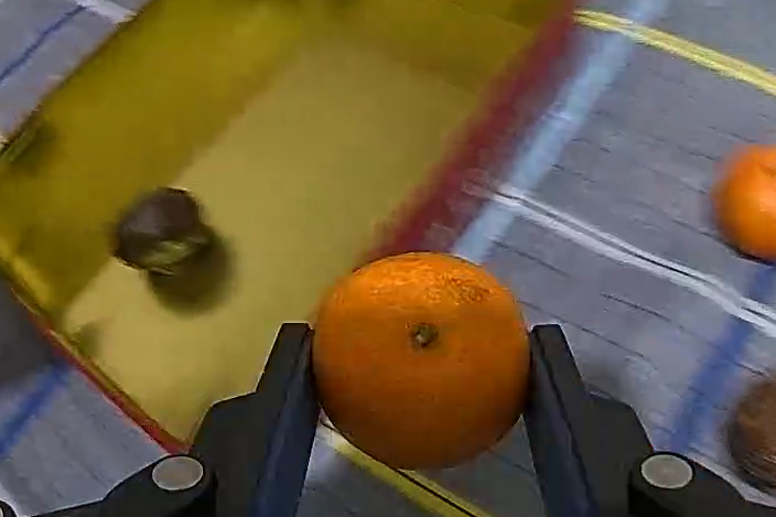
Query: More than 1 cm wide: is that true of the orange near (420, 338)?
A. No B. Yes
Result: B. Yes
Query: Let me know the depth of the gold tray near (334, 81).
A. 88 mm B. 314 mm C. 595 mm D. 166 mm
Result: B. 314 mm
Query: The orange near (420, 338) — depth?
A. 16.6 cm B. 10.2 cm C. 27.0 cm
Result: B. 10.2 cm
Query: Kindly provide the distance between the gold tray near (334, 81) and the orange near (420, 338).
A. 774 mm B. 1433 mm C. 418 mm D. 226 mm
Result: D. 226 mm
